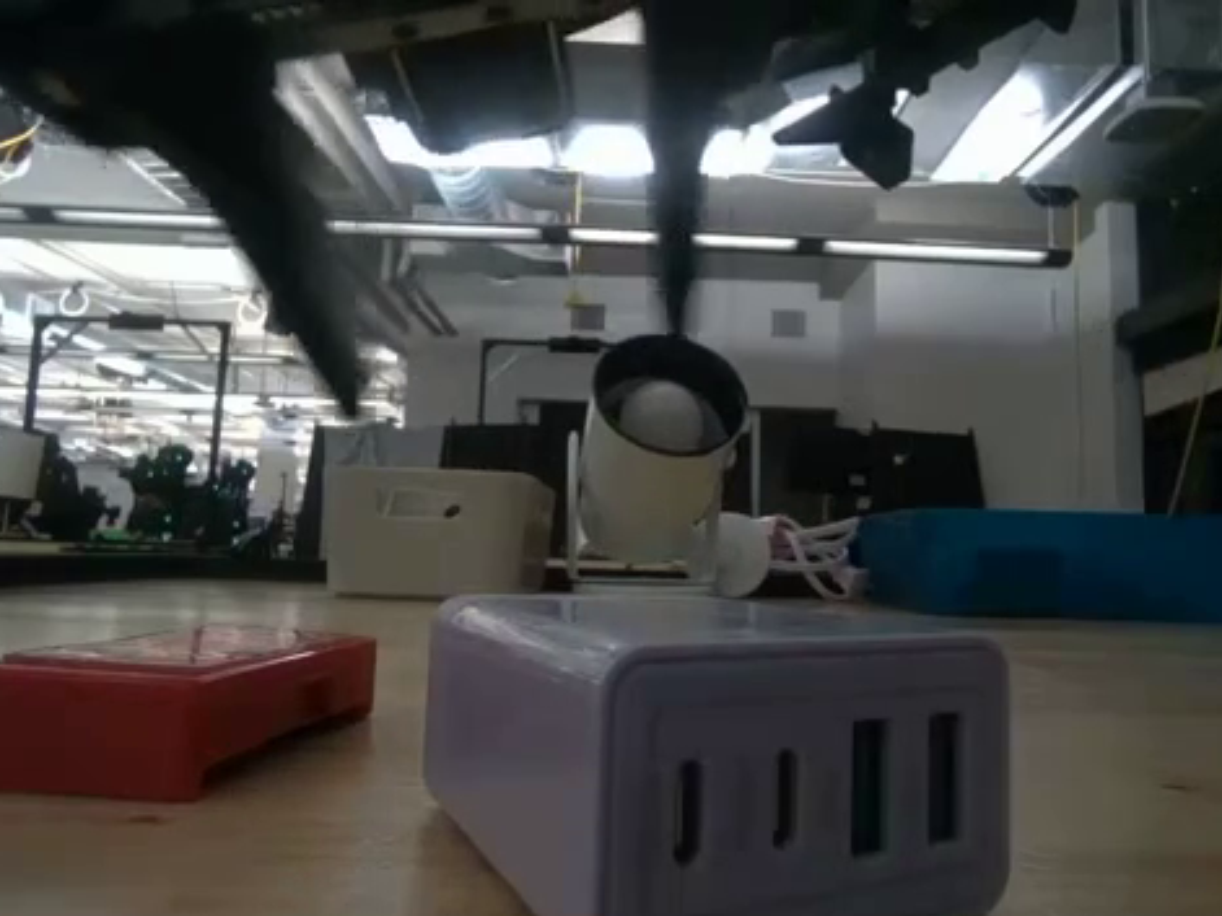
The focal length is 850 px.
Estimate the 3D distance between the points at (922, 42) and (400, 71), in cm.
42.1
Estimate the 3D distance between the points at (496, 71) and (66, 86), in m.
0.101
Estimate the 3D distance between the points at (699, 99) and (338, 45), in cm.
12.1
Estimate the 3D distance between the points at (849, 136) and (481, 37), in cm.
40.5
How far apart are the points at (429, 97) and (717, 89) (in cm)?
11.3
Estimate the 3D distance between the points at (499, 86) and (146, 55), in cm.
10.6
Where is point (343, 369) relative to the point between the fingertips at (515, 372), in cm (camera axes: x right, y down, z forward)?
-3.3, 0.0, -0.6
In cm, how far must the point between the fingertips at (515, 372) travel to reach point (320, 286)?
4.1
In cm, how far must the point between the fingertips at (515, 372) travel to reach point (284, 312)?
4.5
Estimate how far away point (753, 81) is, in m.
0.201
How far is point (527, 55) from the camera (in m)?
0.228
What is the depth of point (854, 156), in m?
0.638
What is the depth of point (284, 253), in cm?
15.9
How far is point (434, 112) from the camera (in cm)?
24.1
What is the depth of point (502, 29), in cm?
22.0
